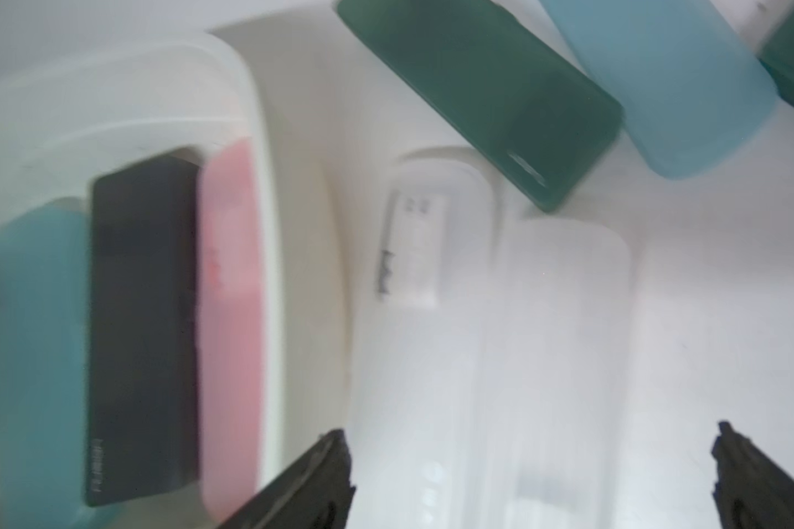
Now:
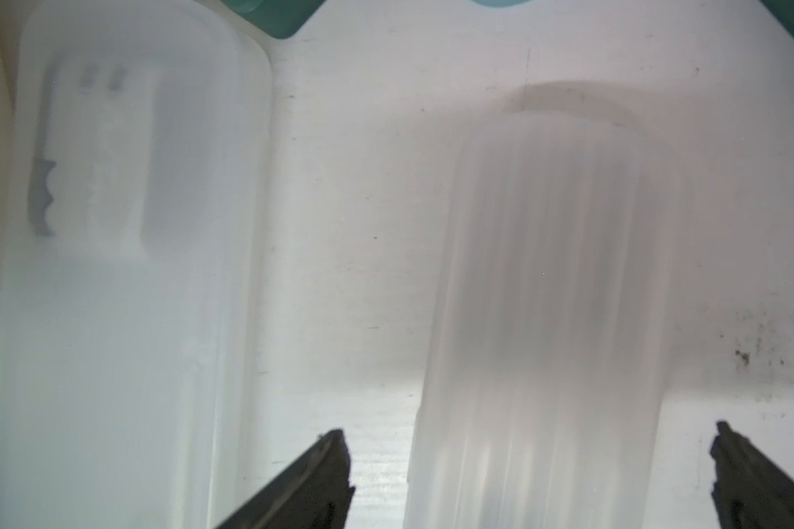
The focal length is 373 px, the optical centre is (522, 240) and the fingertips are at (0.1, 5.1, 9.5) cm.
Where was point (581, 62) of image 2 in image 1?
[741, 207]
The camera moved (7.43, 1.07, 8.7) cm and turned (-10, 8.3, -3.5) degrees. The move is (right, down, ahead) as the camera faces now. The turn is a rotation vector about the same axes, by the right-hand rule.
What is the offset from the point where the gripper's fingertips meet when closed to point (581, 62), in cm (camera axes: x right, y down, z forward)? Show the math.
Same point in image 1: (741, 207)
Lens distortion: small
Without the rotation = (741, 207) rotated by (10, -8.3, 3.5) degrees = (682, 156)
Disparity in x = 682 - 581 = 101 px
Pixels from centre = 682 - 522 = 160 px
Depth = (focal length * move right - pixels from centre * move ahead) / disparity = (373 * 7.43 - 160 * 8.7) / 101 = (2771.39 - 1392) / 101 = 1379.39 / 101 = 13.7 cm
Right of the camera: about 2.2 cm
Down from the camera: about -6.1 cm
Offset = (right, down, depth) - fingertips = (2.2, -6.1, 13.7) - (0.1, 5.1, 9.5) = (2.1, -11.2, 4.2) cm
Between the fingers? no
